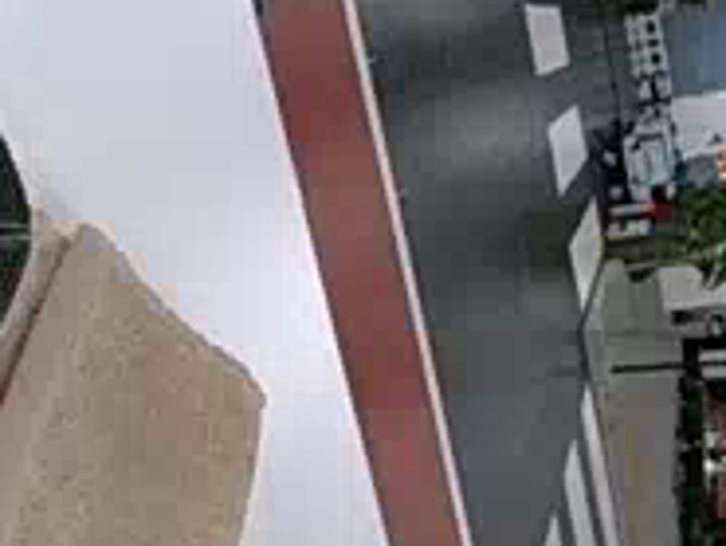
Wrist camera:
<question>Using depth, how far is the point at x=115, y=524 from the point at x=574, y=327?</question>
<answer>6.14 m.</answer>
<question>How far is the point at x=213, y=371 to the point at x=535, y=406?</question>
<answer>4.62 m.</answer>
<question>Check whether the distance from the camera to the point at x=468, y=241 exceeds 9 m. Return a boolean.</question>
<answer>False</answer>
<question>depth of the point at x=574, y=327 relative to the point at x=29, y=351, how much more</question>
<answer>5.95 m.</answer>
